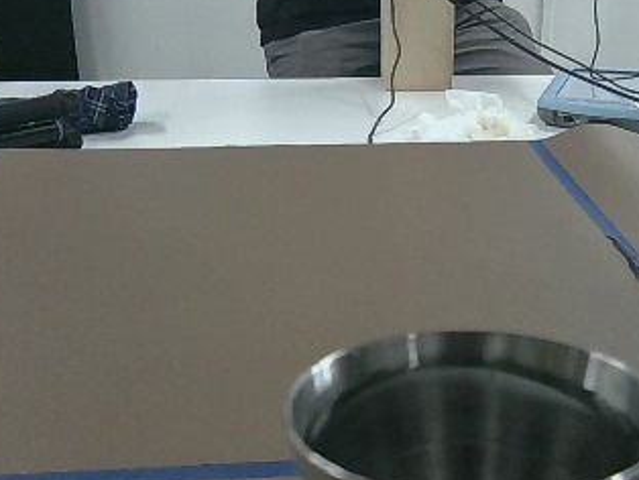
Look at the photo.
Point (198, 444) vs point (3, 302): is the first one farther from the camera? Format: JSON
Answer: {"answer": false}
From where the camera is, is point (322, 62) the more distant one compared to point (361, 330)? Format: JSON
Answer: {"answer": true}
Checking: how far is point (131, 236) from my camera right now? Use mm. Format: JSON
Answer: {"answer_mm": 550}
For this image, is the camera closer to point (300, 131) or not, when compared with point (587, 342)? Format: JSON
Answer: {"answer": false}
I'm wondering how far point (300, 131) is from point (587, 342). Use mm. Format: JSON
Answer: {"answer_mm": 744}
